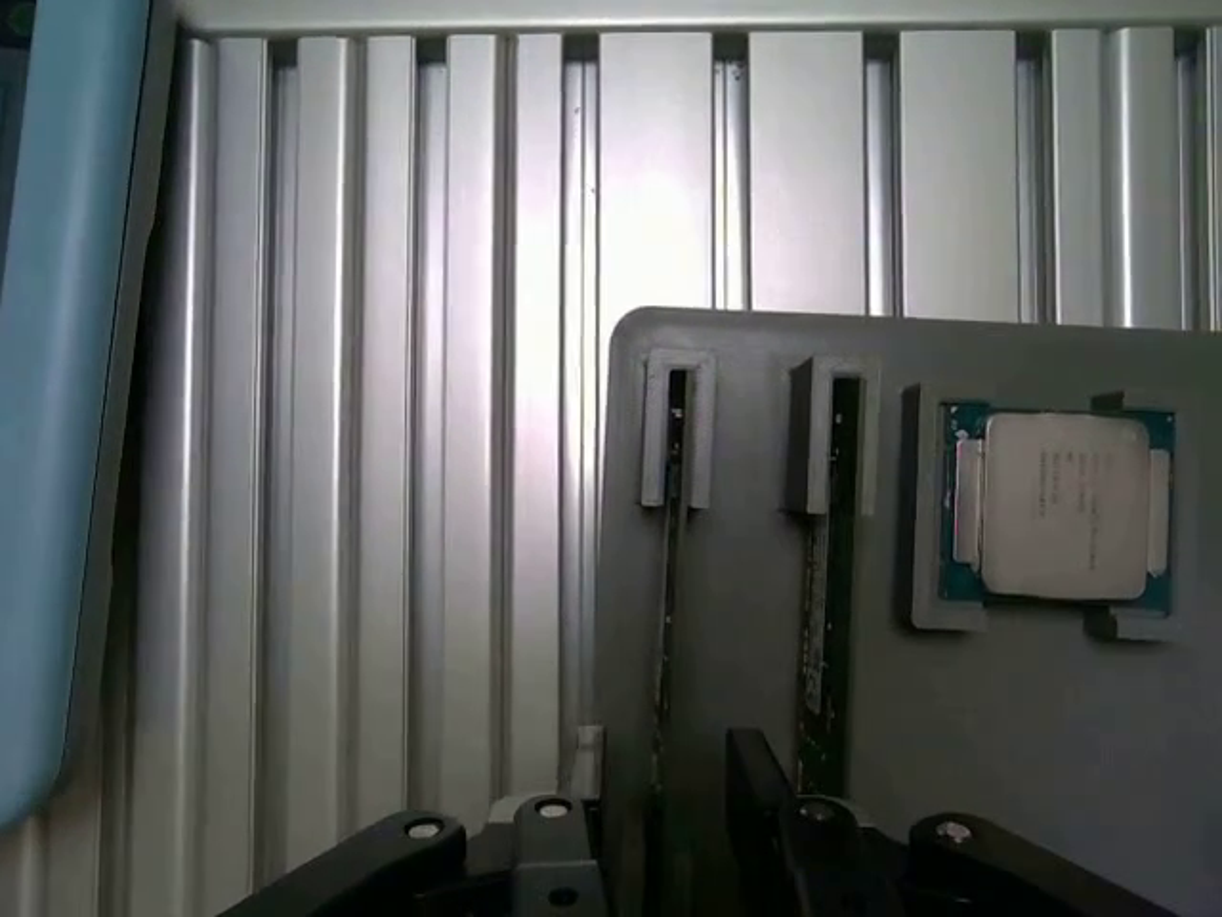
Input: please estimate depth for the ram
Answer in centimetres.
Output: 18 cm.
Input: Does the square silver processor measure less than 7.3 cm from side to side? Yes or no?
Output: Yes.
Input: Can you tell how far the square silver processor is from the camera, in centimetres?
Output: 17 cm.
